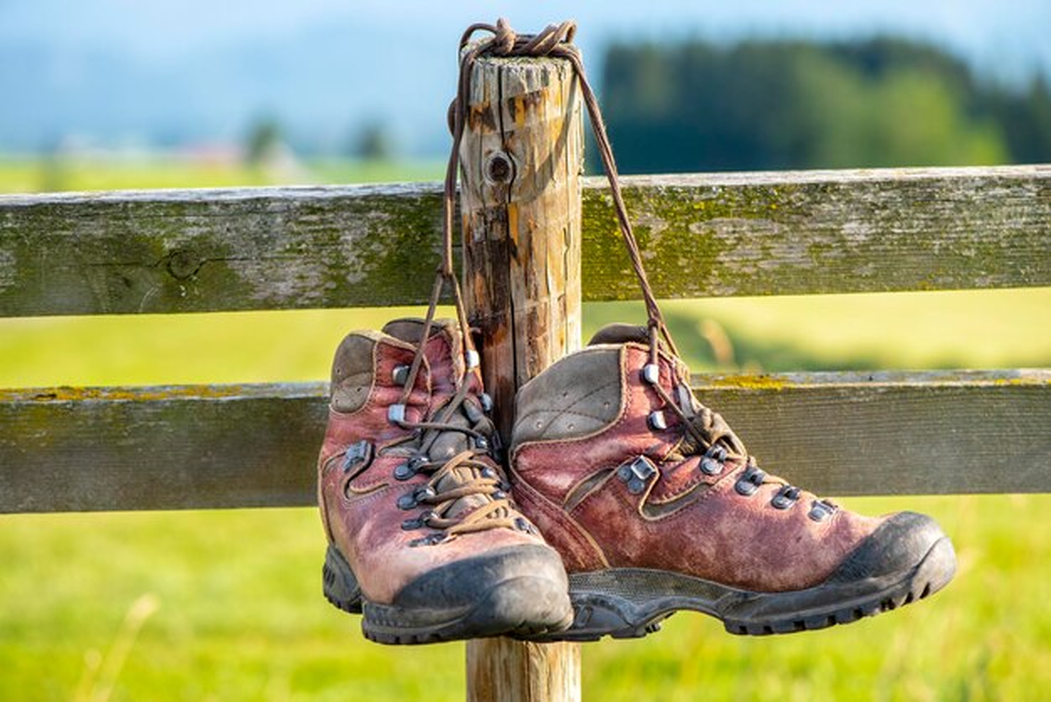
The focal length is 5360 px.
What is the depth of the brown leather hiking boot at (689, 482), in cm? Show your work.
Endpoints: (532, 521), (938, 524)
Physical size ≈ 29.1 cm
Apparent size = √((938 - 532)² + (524 - 521)²) = 406 px
Distance from the camera = focal length · physical size / apparent size = 5360 · 29.1 / 406 = 384.2 cm
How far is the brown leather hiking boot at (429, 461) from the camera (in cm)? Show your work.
Endpoints: (443, 318), (443, 642)
Physical size ≈ 23.1 cm
Apparent size = 642 - 318 = 324 px
Distance from the camera = focal length · physical size / apparent size = 5360 · 23.1 / 324 = 382.1 cm
